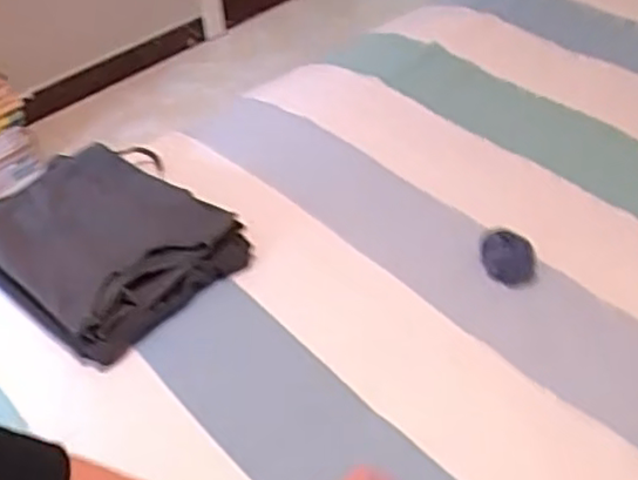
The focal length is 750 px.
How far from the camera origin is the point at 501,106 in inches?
44.93

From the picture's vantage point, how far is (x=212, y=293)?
91.3 cm

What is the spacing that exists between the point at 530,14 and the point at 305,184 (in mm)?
551

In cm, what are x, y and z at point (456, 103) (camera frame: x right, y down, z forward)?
(21.0, -20.7, 115.8)

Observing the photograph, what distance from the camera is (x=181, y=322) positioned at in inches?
35.77

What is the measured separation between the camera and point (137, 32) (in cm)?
237.6

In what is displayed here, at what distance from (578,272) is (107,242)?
61.7 cm

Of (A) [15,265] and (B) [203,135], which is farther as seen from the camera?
(B) [203,135]

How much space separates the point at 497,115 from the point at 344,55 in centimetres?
33.7

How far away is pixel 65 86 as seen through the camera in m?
2.299

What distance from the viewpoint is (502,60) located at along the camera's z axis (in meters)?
1.252

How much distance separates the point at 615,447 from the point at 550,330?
193 millimetres

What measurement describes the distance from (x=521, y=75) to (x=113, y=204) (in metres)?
0.678

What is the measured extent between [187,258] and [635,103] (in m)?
0.697

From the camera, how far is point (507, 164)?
1.080m

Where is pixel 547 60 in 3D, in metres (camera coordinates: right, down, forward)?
(0.361, -0.284, 1.211)

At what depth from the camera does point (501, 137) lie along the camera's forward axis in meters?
1.114

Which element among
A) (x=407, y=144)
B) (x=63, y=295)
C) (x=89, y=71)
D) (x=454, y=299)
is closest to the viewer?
(x=63, y=295)

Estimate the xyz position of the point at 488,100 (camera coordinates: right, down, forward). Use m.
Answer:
(0.256, -0.211, 1.150)

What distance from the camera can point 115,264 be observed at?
89.7 cm

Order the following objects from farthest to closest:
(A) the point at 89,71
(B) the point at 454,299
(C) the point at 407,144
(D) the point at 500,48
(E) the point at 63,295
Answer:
(A) the point at 89,71
(D) the point at 500,48
(C) the point at 407,144
(B) the point at 454,299
(E) the point at 63,295

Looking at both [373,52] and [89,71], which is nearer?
[373,52]
